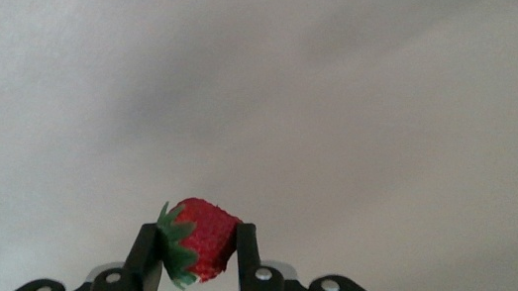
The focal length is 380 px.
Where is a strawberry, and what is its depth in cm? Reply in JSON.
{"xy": [197, 231], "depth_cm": 13.9}
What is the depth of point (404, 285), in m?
0.36
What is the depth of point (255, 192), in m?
0.32
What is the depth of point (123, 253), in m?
0.37
